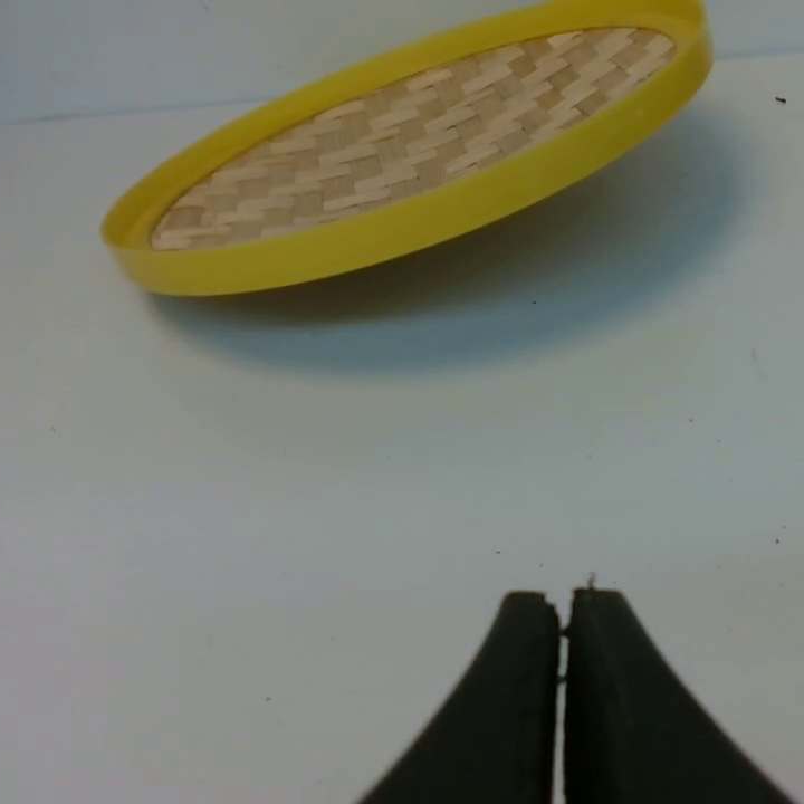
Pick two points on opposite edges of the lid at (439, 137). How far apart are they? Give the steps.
Actual size ~ 22.2 cm
Endpoints: (118, 261), (707, 35)
Size in the image = sqrt((707 - 118)**2 + (261 - 35)**2) = 631 px
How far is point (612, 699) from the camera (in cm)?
8.9
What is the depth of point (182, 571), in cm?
30.1
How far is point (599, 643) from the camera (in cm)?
10.0
